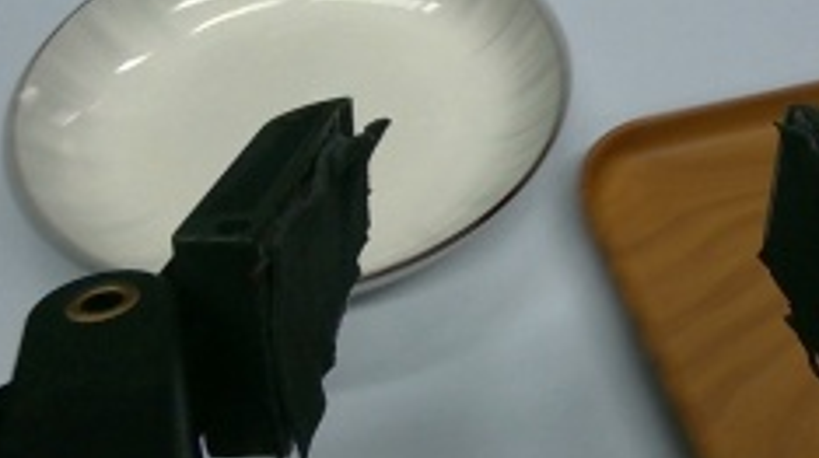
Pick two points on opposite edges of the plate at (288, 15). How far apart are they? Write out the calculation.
Real size ≈ 17.9 cm
Edge pixels: (20, 86), (565, 107)
Size in the image = √((565 - 20)² + (107 - 86)²) = 545 px
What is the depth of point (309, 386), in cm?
8.0
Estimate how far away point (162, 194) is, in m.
0.249
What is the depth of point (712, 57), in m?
0.309
